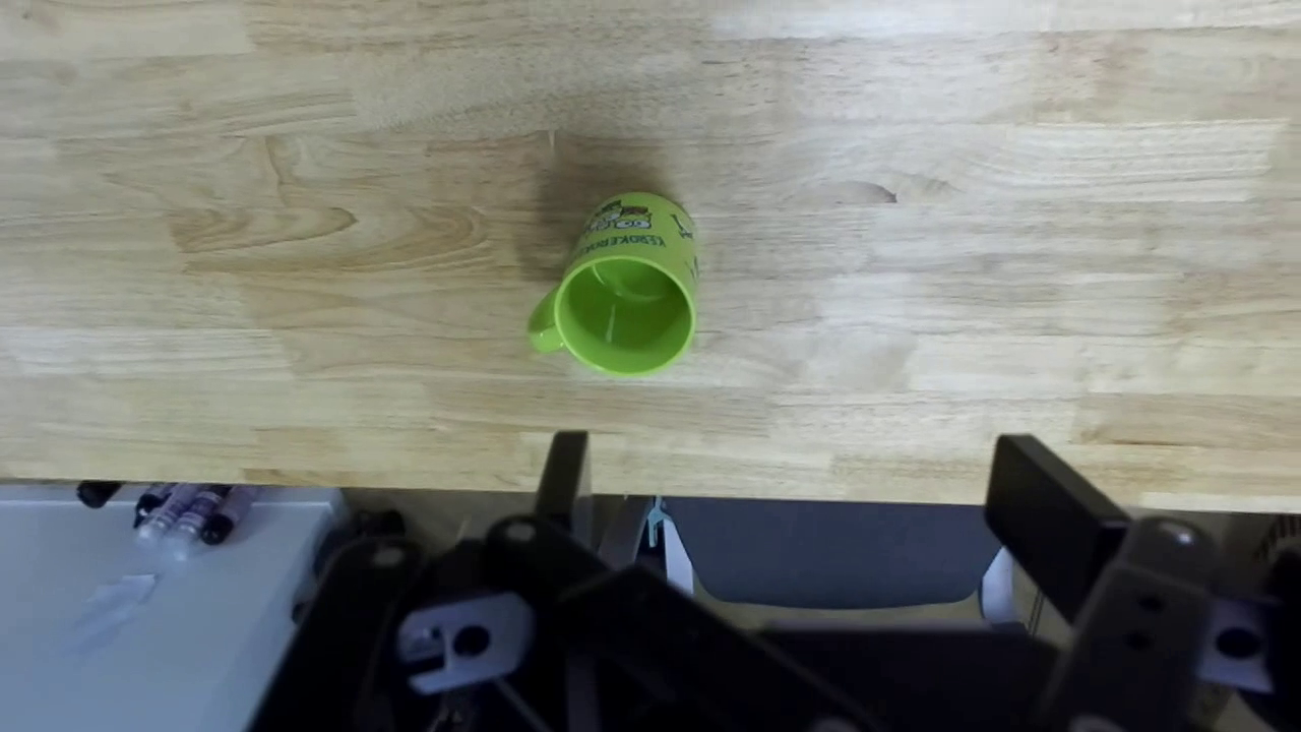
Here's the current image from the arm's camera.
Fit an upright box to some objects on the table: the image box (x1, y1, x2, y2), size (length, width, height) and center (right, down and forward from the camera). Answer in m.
green mug: [529, 192, 698, 376]; [0.102, 0.090, 0.097]; [-0.019, -0.059, 0.482] m

